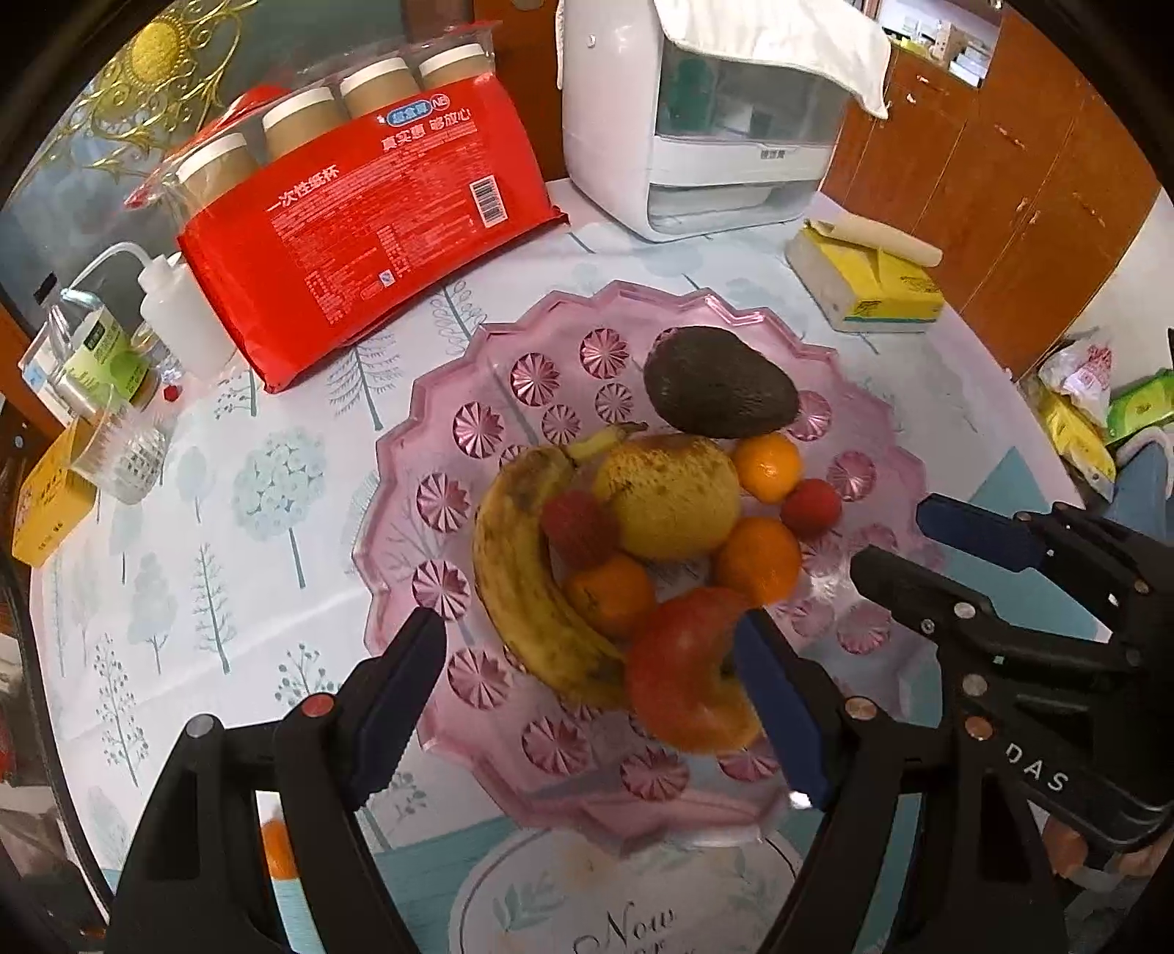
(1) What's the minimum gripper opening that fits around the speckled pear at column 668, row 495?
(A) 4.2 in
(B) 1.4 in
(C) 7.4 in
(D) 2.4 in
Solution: (D)
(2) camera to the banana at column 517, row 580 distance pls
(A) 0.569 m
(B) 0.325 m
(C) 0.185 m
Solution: (C)
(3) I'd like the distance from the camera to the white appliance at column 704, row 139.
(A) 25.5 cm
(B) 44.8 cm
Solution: (A)
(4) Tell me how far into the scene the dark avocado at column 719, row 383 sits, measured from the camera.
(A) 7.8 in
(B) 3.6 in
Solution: (A)
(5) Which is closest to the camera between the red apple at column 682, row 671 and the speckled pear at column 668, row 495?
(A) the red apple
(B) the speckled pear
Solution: (A)
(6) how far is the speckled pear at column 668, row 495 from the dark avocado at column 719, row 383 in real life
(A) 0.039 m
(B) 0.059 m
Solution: (B)
